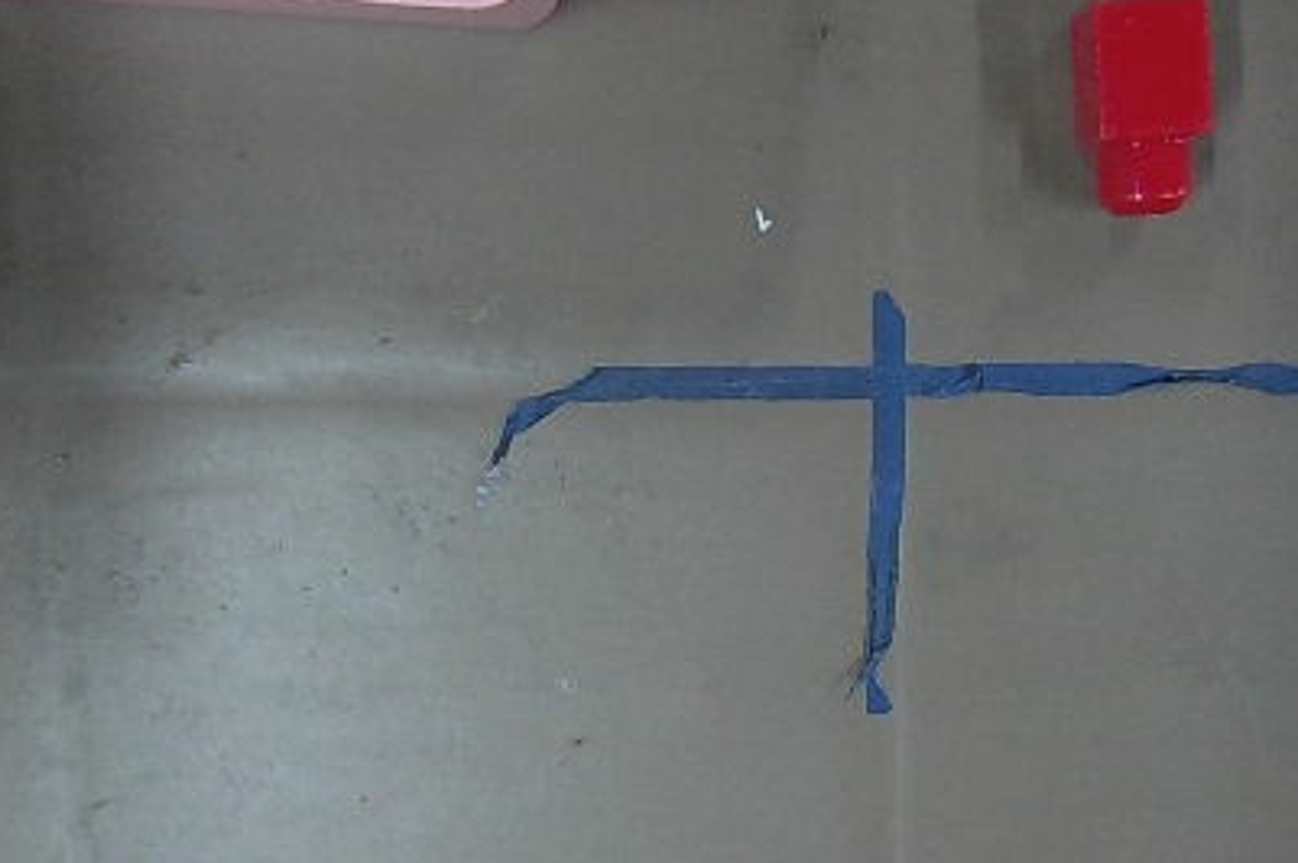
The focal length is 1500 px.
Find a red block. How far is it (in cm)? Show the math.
Position in the image: (1147, 50)
Endpoints: (1080, 109), (1212, 101)
Size in pixels = √((1212 - 1080)² + (109 - 101)²) = 132 px
Physical size ≈ 3.6 cm
Distance = focal length × physical size / size in pixels = 1500 × 3.6 / 132 = 40.9 cm
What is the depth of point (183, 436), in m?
0.443
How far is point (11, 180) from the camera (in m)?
0.430
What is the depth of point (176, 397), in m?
0.441
